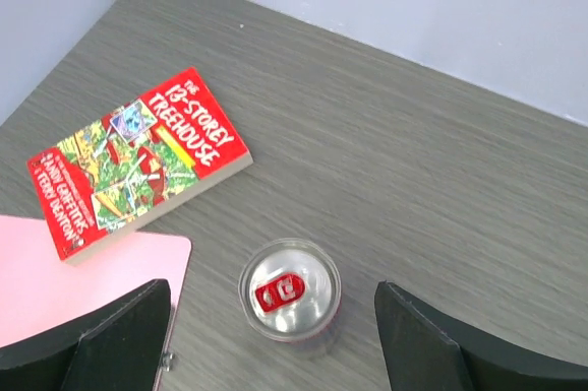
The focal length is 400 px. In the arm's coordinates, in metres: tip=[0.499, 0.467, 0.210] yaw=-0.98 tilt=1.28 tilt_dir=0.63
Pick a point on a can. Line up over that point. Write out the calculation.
Can: pixel (289, 284)
Where the gripper would land: (287, 318)
Gap right in the image ~ 0.001 m
Gap up in the image ~ 0.016 m
Image right, in the arm's axes = (cos(yaw), sin(yaw)) = (cos(-0.98), sin(-0.98)) = (0.557, -0.830)
Image up, in the arm's axes = (-sin(yaw), cos(yaw)) = (0.830, 0.557)
Move = gap right * image right + gap up * image up = 0.001 * (0.557, -0.830) + 0.016 * (0.830, 0.557) = (0.014, 0.008) m
Goal = tip + move = (0.499, 0.467) + (0.014, 0.008) = (0.513, 0.475) m
Distance to move = sqrt(0.014**2 + 0.008**2) = 0.016 m
Lined up already (within 0.02 m)? 0.016 < 0.02, so yes
